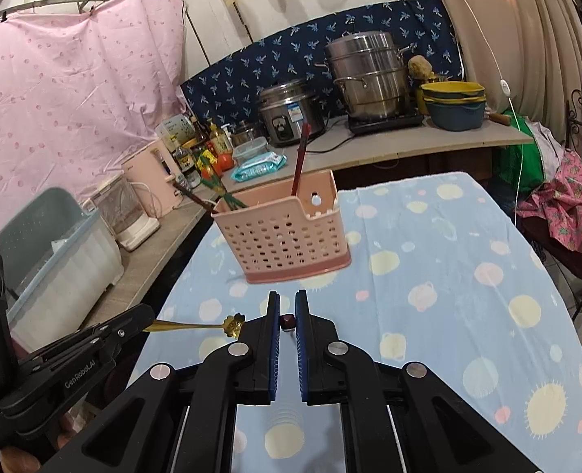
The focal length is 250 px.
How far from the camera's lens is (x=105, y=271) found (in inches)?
19.46

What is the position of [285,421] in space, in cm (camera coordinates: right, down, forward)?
(-0.6, 21.0, 23.2)

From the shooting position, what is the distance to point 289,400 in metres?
0.25

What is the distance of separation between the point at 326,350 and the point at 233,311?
0.35 m

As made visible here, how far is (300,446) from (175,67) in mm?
1560

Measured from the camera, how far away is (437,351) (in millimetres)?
236

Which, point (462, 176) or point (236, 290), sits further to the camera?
point (462, 176)

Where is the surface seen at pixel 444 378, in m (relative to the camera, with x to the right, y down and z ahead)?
(0.168, 0.155, 0.206)

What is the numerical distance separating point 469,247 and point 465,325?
147 mm

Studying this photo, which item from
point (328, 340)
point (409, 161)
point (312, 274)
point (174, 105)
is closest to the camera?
point (328, 340)

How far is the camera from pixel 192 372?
0.222 feet

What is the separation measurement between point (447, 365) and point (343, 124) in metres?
1.07

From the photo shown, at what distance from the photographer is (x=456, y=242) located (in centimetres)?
35.1

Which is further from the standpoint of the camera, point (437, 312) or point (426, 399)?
point (437, 312)

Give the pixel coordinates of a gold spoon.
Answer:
(201,325)

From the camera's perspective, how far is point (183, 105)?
1.23 m

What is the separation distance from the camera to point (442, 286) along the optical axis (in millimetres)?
300

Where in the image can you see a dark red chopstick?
(287,322)

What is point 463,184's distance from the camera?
0.47 meters
